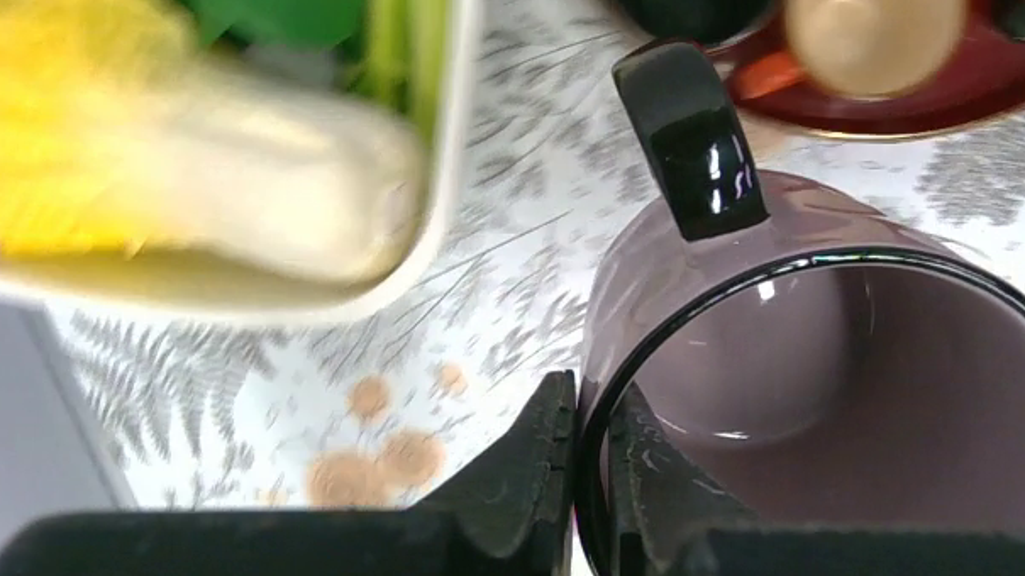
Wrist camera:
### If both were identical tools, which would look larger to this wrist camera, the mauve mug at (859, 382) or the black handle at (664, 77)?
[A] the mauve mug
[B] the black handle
B

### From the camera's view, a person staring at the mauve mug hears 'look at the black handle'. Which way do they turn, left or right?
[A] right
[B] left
B

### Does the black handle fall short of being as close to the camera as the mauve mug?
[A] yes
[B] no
B

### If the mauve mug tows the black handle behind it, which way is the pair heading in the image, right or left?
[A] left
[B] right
B

